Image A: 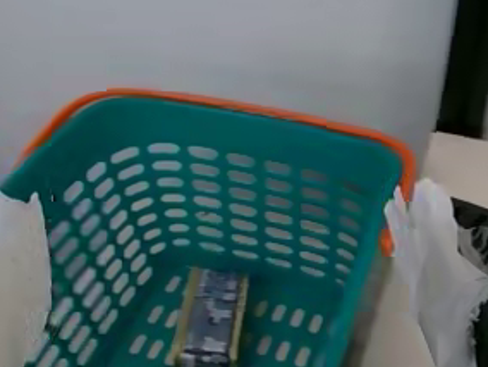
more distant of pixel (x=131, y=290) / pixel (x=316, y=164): Pixel (x=131, y=290)
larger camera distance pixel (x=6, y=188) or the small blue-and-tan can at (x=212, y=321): The small blue-and-tan can at (x=212, y=321)
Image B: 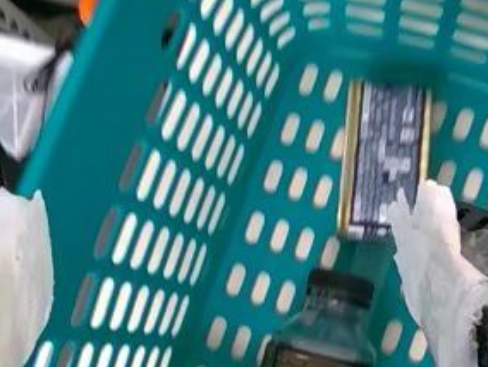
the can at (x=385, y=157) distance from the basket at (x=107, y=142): 7 inches
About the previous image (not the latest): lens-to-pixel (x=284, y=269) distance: 24 inches
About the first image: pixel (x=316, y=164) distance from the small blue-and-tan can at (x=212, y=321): 6 inches
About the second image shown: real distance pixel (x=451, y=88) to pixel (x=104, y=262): 10 inches
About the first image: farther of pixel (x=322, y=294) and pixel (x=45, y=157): Pixel (x=322, y=294)
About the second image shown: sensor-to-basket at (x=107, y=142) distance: 12 inches
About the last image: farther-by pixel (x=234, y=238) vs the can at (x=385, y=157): 2 inches
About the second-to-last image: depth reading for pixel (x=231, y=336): 21 inches
